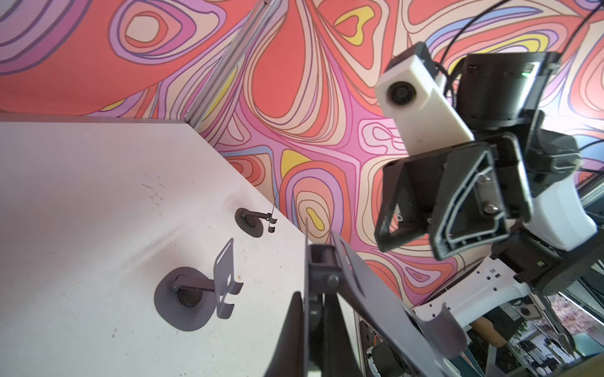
| distance from camera to the spot at (x=179, y=166) (millimeters) | 488 |
| the spot at (x=241, y=241) distance from lens (millimeters) | 458 |
| range to the spot at (x=251, y=281) (millimeters) | 400 |
| closer one (the spot at (x=536, y=89), the spot at (x=149, y=321)) | spot at (x=536, y=89) |
| distance from the spot at (x=241, y=241) to the spot at (x=179, y=166) (millimeters) | 219 |
| distance camera to the spot at (x=214, y=354) (millimeters) | 271 |
| Euclidean distance the spot at (x=149, y=321) to the spot at (x=60, y=175) (millimeters) | 227 |
